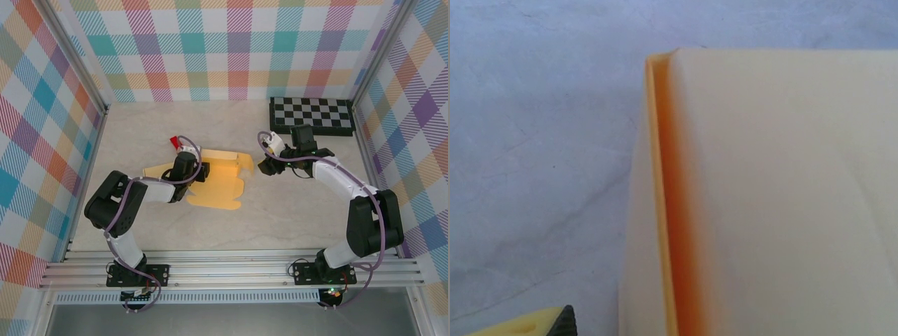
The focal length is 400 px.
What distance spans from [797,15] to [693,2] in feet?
0.19

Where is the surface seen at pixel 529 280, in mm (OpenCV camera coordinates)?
(-49, 38, 130)

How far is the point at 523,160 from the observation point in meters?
0.15

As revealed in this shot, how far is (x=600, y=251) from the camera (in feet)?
0.46

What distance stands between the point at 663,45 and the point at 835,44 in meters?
0.10

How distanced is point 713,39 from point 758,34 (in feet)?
0.09

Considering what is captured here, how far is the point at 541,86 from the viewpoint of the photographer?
171 mm

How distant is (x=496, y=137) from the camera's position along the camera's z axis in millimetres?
155

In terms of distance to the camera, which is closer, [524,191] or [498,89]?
[524,191]

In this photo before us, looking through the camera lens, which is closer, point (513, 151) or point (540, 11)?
point (513, 151)

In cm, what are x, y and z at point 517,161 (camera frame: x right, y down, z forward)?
(-6.1, -0.2, 15.1)

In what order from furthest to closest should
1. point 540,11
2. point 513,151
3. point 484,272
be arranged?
point 540,11
point 513,151
point 484,272

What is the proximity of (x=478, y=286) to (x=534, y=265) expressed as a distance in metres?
0.02

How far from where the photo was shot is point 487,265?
0.13 meters

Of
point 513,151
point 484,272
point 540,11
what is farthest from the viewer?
point 540,11

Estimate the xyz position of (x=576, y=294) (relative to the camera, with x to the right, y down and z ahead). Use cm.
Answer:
(-3.3, 4.2, 13.1)

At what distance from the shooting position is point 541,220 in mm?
141

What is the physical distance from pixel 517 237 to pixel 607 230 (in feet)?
0.10

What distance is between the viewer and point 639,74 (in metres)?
0.18

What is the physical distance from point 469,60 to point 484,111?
0.097ft

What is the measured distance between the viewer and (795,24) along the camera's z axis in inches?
8.68

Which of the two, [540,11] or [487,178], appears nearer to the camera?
[487,178]
